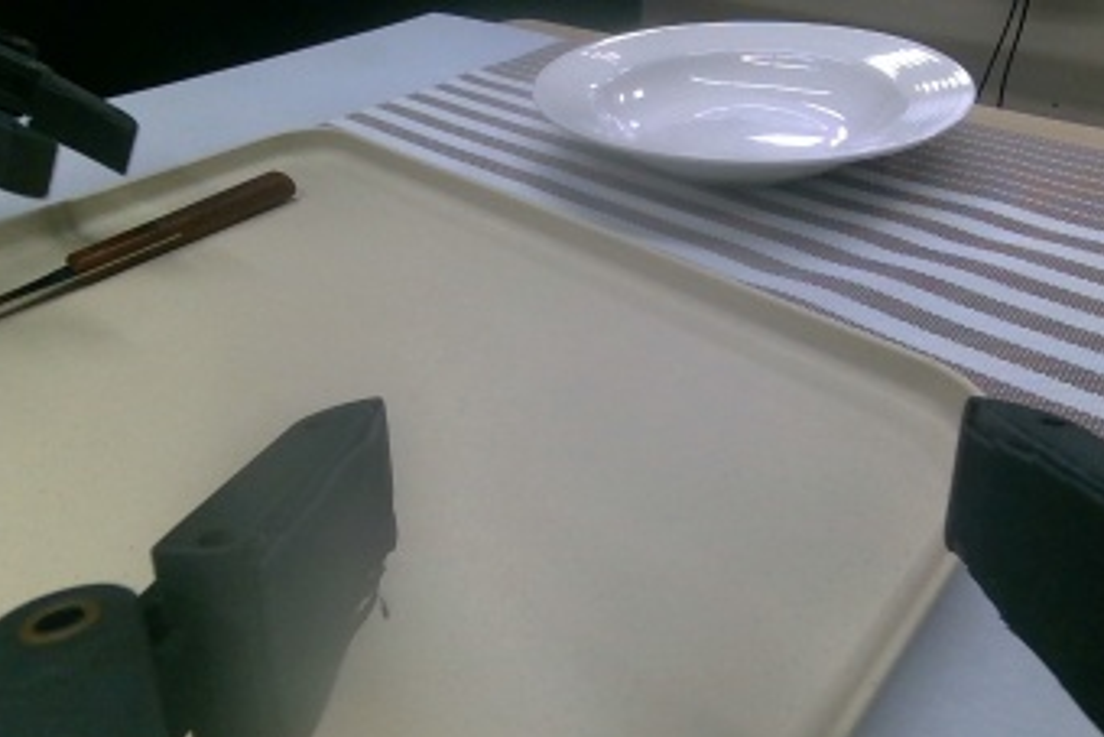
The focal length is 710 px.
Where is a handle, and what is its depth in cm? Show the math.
Position in the image: (254, 196)
Opposite edges: (72, 271), (292, 181)
Size in pixels = √((292 - 72)² + (271 - 181)²) = 238 px
True size ≈ 9.7 cm
Depth = focal length · true size / size in pixels = 710 · 9.7 / 238 = 28.9 cm
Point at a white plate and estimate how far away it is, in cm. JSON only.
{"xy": [738, 102], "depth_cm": 39.6}
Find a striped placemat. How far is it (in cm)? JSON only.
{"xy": [1069, 267], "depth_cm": 26.5}
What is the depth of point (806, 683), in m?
0.144
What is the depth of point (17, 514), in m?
0.190
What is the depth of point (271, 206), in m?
0.328
